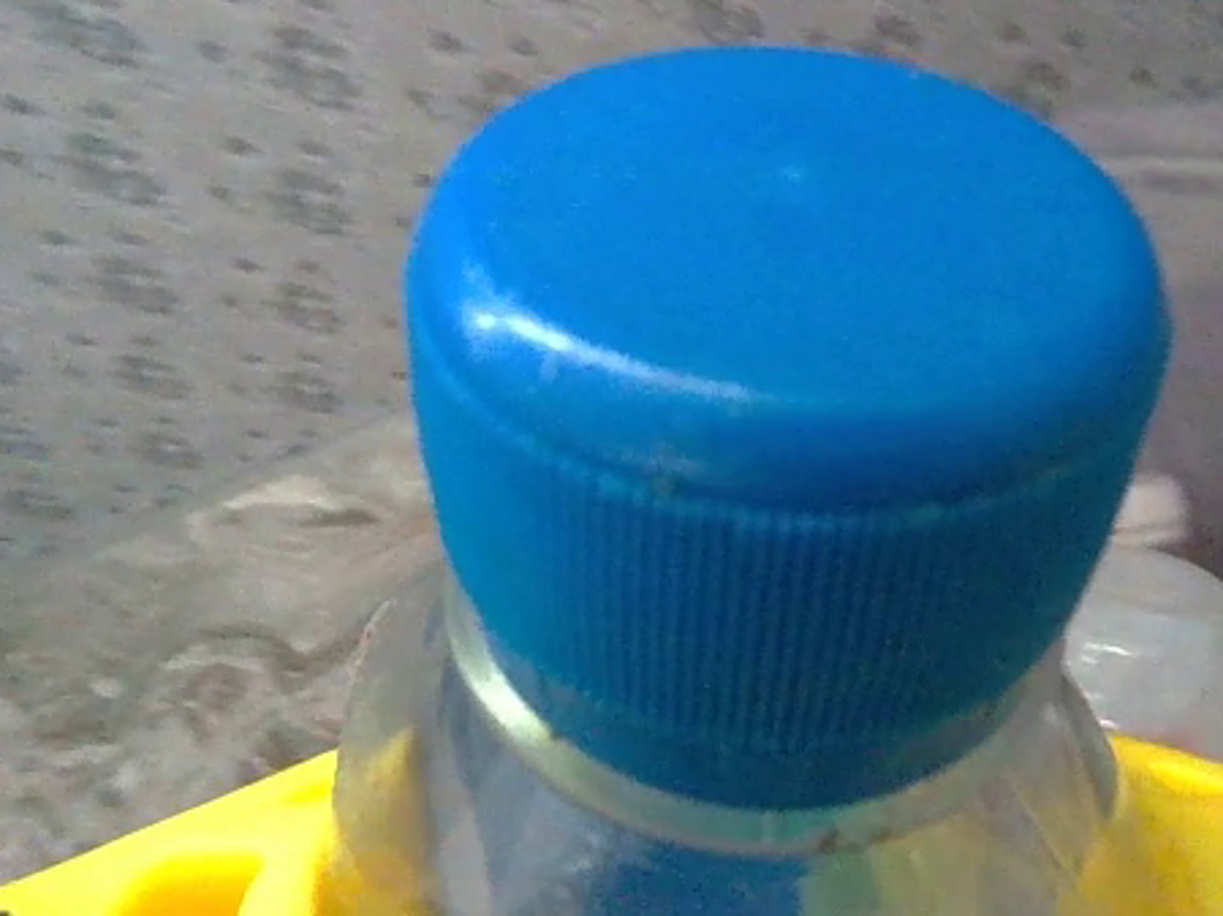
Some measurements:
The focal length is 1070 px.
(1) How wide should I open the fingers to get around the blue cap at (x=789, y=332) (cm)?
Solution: Just about 3.9 cm.
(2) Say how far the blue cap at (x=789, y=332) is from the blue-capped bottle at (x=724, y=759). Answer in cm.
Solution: Roughly 2.4 cm.
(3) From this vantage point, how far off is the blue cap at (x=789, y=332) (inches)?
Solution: Looks like 2.0 in.
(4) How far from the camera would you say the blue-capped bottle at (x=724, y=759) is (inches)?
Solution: The camera is 2.3 in from the blue-capped bottle at (x=724, y=759).
